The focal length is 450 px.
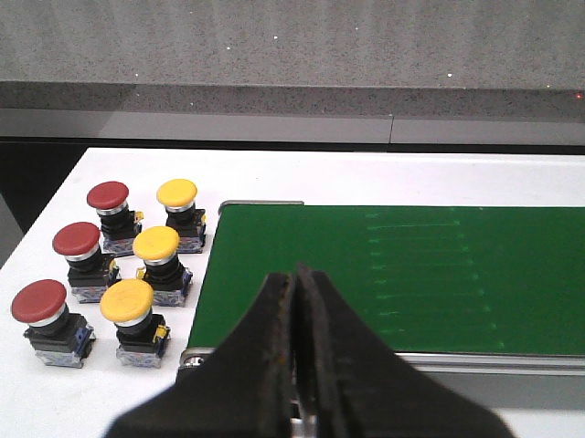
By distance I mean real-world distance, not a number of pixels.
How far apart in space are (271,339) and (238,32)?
0.672 meters

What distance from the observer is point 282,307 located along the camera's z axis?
3.82 inches

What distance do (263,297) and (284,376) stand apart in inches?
1.17

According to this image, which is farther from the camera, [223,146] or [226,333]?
[223,146]

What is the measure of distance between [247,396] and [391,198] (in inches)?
19.12

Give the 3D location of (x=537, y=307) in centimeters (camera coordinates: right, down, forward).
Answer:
(17.6, 7.9, 32.6)

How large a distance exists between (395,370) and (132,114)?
0.589 metres

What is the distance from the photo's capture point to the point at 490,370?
305 mm

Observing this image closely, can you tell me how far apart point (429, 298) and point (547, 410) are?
0.403 feet

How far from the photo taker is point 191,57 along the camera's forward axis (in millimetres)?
614

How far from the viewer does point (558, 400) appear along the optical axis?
338 millimetres

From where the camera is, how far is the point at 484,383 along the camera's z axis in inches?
13.80

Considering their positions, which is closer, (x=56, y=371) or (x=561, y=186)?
(x=56, y=371)

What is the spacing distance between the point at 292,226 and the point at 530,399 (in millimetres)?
227

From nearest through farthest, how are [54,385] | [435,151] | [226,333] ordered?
[226,333] → [54,385] → [435,151]

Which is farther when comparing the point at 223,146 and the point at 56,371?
the point at 223,146

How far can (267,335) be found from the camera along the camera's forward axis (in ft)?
0.274

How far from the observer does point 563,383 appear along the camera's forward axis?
1.137 ft

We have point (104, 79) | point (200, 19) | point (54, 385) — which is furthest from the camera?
point (200, 19)

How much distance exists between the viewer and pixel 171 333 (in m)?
0.400

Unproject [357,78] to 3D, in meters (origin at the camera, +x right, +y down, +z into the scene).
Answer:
(0.080, -0.150, 0.557)

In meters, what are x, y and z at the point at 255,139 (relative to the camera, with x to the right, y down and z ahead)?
(-0.052, -0.082, 0.613)

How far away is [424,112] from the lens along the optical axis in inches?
22.07
